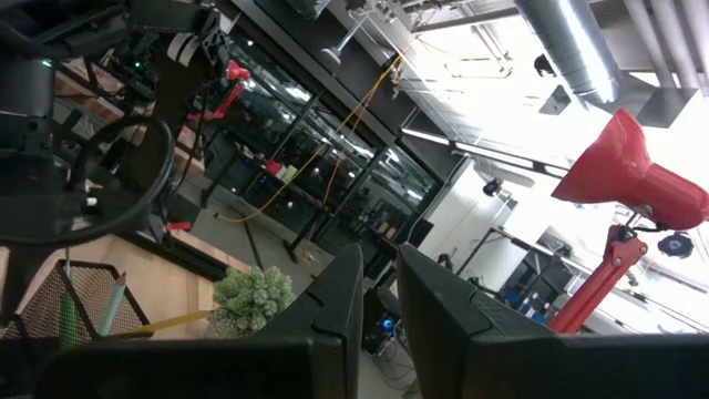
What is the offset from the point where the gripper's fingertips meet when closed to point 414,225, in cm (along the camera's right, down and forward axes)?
(84.0, 36.3, 488.2)

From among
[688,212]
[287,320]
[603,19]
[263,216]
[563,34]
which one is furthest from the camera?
[263,216]

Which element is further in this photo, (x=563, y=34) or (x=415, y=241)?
(x=415, y=241)

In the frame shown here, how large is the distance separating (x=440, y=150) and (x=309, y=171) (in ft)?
6.09

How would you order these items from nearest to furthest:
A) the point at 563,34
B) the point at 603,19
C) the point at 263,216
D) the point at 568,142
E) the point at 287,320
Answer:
1. the point at 287,320
2. the point at 563,34
3. the point at 603,19
4. the point at 568,142
5. the point at 263,216

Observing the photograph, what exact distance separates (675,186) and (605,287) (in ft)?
0.40

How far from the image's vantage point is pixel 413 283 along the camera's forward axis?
8.8 centimetres

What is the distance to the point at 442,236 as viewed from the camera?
4.83 m

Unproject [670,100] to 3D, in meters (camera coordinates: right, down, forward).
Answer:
(1.947, -0.597, 2.192)

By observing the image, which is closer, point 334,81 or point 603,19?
point 603,19

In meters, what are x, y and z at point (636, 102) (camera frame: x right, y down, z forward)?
(1.843, -0.619, 2.324)

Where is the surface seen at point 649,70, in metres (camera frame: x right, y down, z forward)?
(1.964, -0.843, 2.367)

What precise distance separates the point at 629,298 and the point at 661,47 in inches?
102.45

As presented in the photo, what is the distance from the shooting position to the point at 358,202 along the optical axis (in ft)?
15.78

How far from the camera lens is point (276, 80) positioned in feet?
14.12

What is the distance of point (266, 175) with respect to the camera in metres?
4.40

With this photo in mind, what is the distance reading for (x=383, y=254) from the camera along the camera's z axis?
16.203 ft

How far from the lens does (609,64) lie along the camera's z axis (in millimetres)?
2161

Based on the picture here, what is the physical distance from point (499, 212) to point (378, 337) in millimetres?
2440

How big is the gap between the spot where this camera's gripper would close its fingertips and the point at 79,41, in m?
0.27

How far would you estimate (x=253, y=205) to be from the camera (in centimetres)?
438.4

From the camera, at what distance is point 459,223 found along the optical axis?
4.85m

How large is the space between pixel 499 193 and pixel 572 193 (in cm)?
478.3

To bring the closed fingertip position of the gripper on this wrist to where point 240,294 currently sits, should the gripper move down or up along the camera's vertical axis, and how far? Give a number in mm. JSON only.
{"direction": "down", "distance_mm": 119}

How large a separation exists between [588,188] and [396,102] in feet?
15.15

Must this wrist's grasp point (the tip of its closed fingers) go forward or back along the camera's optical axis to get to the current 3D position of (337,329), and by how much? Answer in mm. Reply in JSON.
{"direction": "back", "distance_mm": 50}

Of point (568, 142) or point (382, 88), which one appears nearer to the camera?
point (568, 142)
